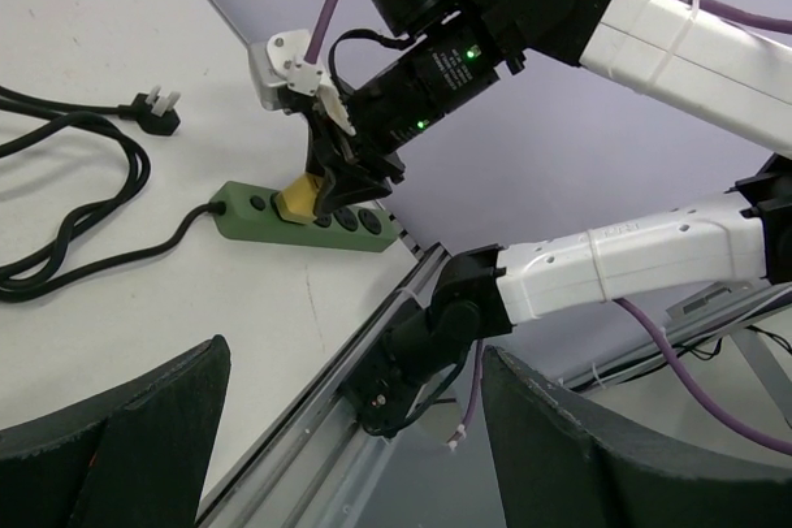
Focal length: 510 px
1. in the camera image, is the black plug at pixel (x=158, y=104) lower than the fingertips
No.
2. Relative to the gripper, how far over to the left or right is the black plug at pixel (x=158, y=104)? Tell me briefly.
19.3cm left.
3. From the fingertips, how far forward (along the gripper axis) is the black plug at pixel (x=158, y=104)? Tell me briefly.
Estimated 33.7cm.
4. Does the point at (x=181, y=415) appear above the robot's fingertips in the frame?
No.
